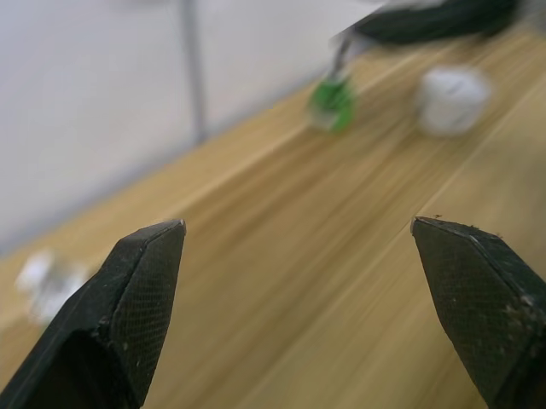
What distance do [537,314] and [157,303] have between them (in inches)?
2.95

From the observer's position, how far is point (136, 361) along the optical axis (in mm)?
65

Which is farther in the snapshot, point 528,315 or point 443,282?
point 443,282

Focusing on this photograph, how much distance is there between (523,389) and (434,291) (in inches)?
1.27

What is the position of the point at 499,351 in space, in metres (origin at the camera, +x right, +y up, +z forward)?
(0.044, -0.029, 0.064)

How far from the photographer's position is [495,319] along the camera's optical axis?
6.5 centimetres

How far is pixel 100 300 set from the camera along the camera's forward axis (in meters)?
0.06

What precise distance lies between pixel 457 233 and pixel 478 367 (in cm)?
3.0

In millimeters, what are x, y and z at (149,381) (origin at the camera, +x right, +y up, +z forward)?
(-26, -38, 70)

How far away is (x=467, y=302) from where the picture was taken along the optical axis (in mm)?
74

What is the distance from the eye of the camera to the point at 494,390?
6.6cm

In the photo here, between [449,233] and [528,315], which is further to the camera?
[449,233]

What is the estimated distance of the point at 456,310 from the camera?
78 millimetres

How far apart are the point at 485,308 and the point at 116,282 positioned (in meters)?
0.07

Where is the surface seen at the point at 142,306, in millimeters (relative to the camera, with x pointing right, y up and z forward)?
(-27, -21, 68)

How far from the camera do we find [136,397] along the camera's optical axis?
64 millimetres

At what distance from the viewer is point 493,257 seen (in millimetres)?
70

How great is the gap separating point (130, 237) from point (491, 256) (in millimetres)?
81

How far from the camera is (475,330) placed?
0.07m
